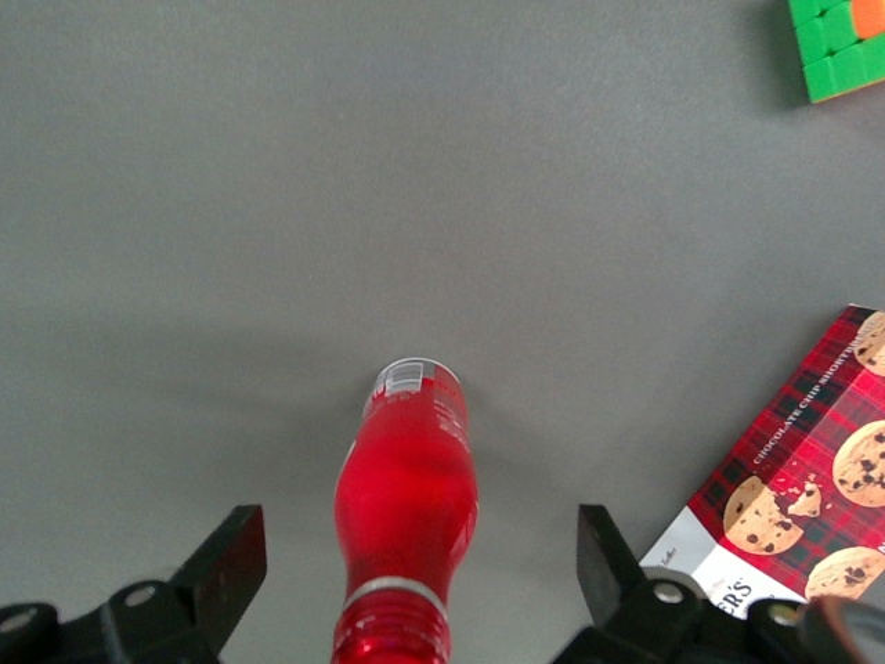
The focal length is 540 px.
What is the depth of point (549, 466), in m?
0.307
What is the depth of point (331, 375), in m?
0.292
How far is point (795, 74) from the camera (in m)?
0.264
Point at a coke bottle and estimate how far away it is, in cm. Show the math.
Position in the image: (410, 505)
Edges: (334, 510), (477, 513)
Apparent span = √((477 − 334)² + (513 − 510)²) = 143 px
Actual span ≈ 4.8 cm
Depth = focal length × actual span ÷ apparent span = 540 × 4.8 ÷ 143 = 18.1 cm
